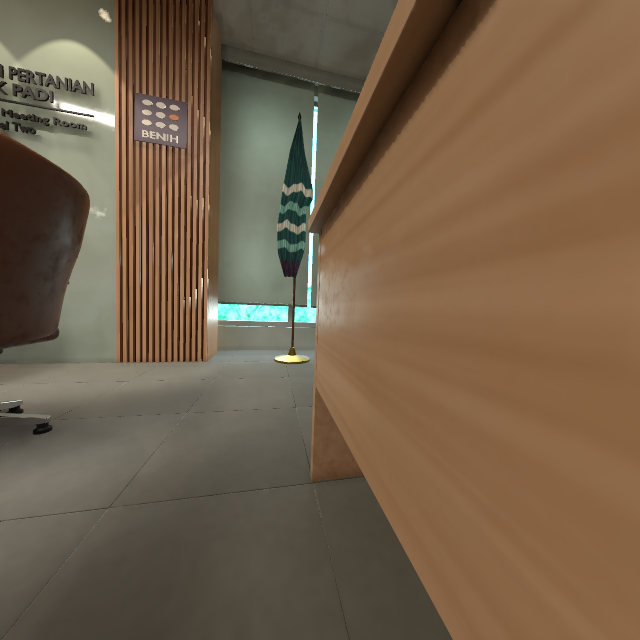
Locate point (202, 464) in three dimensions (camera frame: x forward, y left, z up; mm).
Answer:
(707, 366, -450)

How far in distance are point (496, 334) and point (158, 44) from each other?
9.981 ft

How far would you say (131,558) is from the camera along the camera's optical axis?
0.441m

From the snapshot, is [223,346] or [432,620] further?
[223,346]

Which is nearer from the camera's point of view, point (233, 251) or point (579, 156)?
point (579, 156)

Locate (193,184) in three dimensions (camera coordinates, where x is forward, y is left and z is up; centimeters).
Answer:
(187.9, 104.7, 112.2)

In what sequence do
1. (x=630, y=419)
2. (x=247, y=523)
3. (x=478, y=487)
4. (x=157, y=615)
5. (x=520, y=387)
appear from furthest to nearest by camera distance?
(x=247, y=523)
(x=157, y=615)
(x=478, y=487)
(x=520, y=387)
(x=630, y=419)

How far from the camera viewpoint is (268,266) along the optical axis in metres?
2.470

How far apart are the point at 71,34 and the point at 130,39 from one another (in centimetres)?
39.1

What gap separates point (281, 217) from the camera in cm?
204.8

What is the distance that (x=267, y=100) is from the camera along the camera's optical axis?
2.376 metres

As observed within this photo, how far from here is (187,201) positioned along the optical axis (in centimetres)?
187.6

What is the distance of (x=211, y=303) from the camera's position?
2083mm

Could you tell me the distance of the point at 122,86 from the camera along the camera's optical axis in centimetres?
174.3

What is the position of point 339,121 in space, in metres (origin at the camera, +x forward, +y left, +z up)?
(2.540, -0.218, 2.222)

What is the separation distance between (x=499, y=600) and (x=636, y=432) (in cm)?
12.0

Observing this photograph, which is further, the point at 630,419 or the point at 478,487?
the point at 478,487

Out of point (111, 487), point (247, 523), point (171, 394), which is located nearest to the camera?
point (247, 523)

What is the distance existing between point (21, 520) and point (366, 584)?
760 millimetres

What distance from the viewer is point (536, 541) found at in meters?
0.105

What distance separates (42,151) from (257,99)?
1875 mm

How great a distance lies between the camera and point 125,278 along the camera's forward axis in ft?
5.960

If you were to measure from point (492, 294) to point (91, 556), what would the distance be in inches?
30.97
